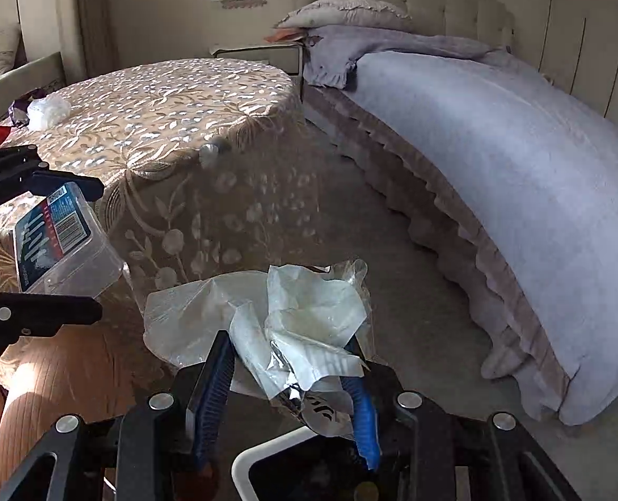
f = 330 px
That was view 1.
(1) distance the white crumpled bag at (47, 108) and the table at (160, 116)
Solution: about 232 mm
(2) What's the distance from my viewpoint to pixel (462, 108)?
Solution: about 682 mm
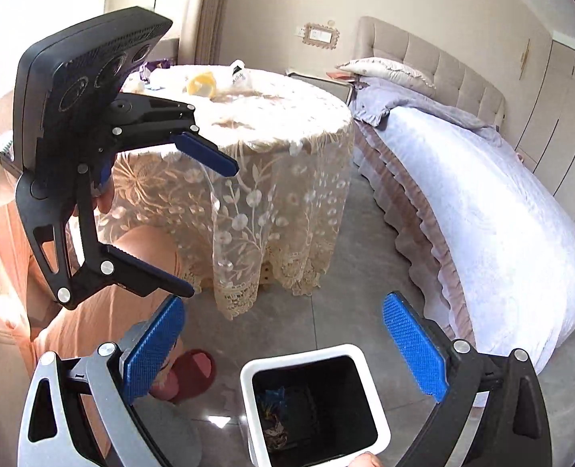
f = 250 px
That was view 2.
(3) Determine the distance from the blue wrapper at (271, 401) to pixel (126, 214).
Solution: about 487 mm
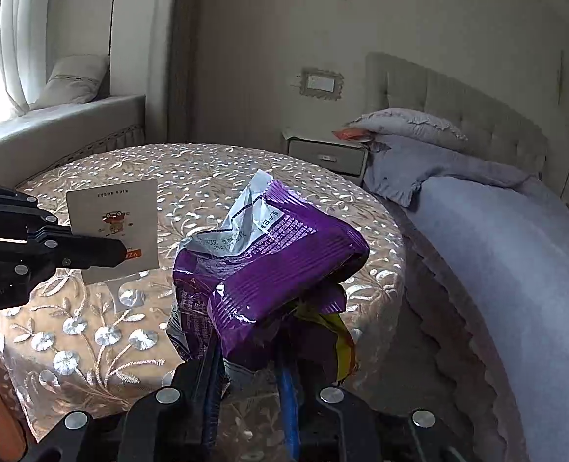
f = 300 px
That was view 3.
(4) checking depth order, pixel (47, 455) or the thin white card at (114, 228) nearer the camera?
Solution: pixel (47, 455)
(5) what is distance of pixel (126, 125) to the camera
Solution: about 1113 mm
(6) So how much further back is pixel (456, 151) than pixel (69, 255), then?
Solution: about 1449 mm
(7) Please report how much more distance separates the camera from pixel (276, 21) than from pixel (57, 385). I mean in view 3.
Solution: about 1393 mm
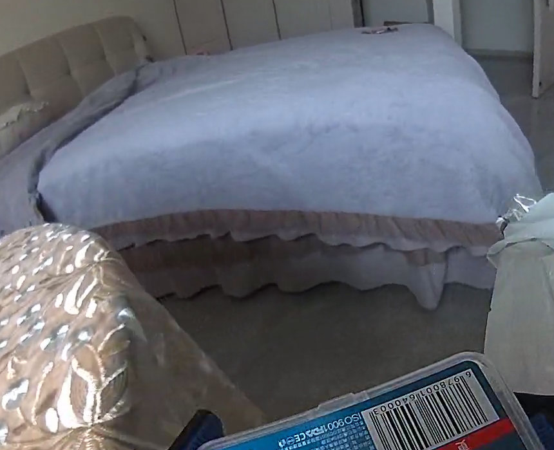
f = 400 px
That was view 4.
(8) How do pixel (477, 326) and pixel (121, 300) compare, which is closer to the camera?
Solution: pixel (121, 300)
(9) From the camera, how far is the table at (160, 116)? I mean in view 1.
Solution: about 356 mm
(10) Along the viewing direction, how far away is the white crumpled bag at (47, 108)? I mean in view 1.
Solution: about 352 mm
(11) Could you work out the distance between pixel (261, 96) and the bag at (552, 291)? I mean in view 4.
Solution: about 784 mm
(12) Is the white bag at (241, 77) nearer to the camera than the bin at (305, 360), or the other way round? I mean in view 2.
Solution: the bin
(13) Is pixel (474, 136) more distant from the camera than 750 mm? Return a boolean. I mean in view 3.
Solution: true
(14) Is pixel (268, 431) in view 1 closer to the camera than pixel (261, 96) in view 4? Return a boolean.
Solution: true
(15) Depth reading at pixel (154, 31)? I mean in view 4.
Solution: about 2899 mm
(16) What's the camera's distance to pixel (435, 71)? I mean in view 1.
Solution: about 870 mm
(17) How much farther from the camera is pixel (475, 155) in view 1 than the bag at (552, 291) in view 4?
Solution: 524 mm
